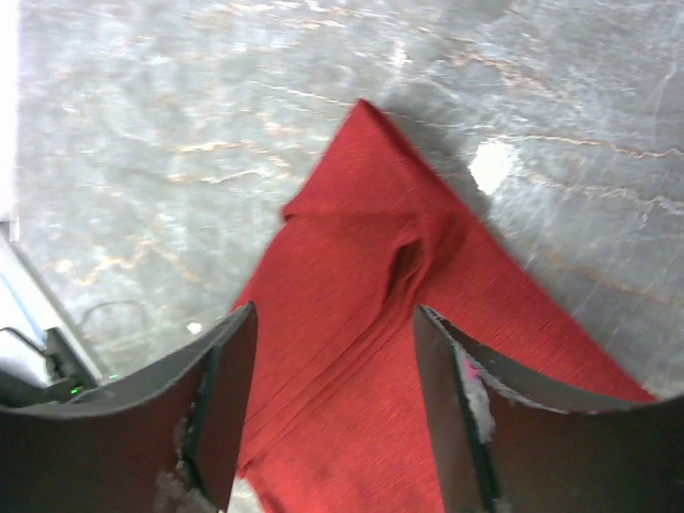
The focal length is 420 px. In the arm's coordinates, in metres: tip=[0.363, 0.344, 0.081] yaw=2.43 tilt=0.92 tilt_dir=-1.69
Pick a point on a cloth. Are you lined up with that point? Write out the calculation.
Cloth: pixel (376, 241)
Where the gripper would land if lowered vertically: (403, 289)
Offset right in the image ≈ -0.014 m
Offset up in the image ≈ 0.021 m
Image right, in the arm's axes = (cos(yaw), sin(yaw)) = (cos(2.43), sin(2.43)) = (-0.757, 0.653)
Image up, in the arm's axes = (-sin(yaw), cos(yaw)) = (-0.653, -0.757)
Move = offset right × image right + offset up × image up = -0.014 × (-0.757, 0.653) + 0.021 × (-0.653, -0.757) = (-0.003, -0.025) m
Target = tip + move = (0.363, 0.344) + (-0.003, -0.025) = (0.360, 0.319) m
Distance to move = √((-0.003)² + (-0.025)²) = 0.025 m
Lined up (within 0.02 m)? 0.025 ≥ 0.02, so no
